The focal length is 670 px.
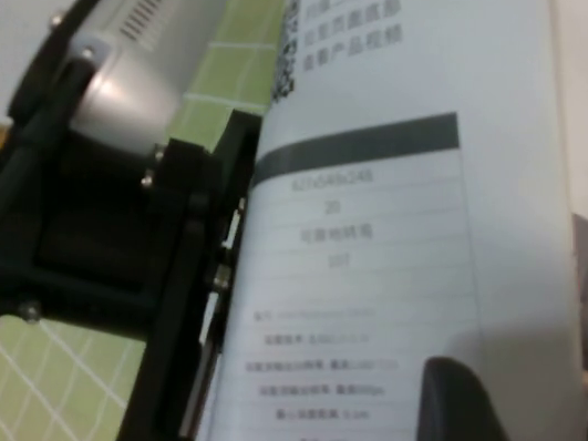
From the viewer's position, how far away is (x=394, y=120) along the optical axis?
13.2 cm

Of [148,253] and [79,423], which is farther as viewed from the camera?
[79,423]

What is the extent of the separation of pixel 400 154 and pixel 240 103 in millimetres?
290

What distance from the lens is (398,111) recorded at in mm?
132

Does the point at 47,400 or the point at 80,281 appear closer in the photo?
the point at 80,281

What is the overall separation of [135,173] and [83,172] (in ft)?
0.043

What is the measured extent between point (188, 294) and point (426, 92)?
0.240 ft

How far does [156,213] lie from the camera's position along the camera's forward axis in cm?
17.3

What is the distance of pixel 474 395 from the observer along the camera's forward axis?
0.331 feet

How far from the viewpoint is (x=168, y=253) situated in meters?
0.170

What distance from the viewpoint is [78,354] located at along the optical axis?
17.74 inches

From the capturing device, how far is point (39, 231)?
16.7 cm

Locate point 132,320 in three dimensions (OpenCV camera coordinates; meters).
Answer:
(-0.042, 0.026, 0.171)

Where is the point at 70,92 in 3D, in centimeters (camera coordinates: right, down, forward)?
(-5.5, -3.2, 16.6)

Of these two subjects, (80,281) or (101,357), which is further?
(101,357)

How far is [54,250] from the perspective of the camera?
168 mm

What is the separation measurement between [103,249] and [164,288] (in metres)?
0.018

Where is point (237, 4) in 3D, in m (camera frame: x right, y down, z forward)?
(-0.037, -0.142, 0.445)

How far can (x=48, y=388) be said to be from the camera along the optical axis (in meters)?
0.464

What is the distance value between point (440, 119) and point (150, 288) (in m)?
0.083
